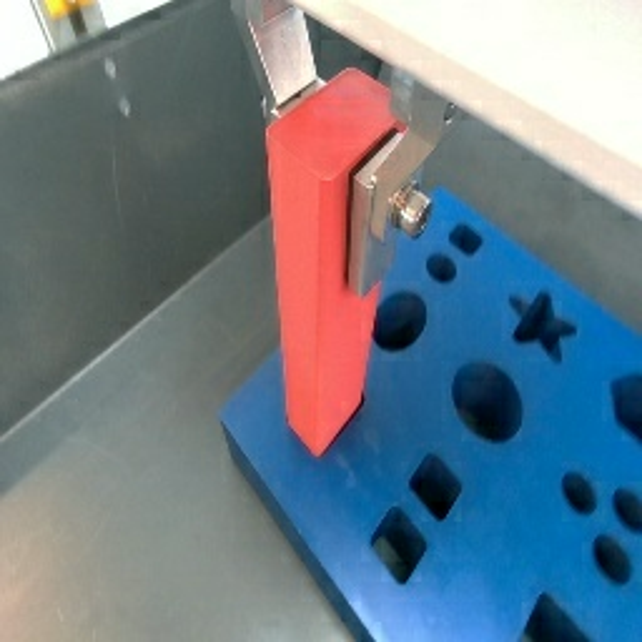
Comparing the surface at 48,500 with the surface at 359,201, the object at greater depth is the surface at 48,500.
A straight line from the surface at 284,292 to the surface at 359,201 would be 5 centimetres long.
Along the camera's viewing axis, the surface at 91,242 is 28 centimetres out.
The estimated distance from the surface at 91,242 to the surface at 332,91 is 22 centimetres.
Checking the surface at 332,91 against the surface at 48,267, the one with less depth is the surface at 332,91.
